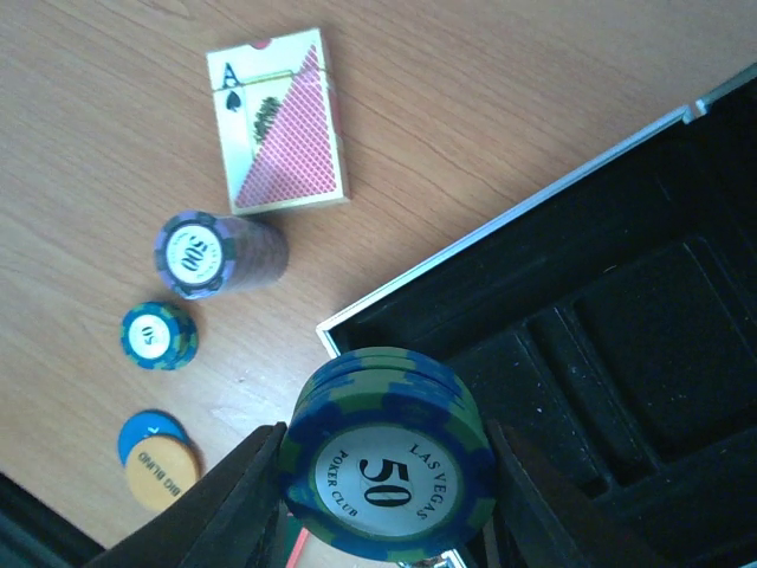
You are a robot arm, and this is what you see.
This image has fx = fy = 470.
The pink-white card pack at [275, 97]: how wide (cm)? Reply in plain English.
The pink-white card pack at [275, 97] is roughly 6.6cm across.
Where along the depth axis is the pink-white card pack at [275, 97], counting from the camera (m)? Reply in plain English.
The camera is separated from the pink-white card pack at [275, 97] by 0.248m.
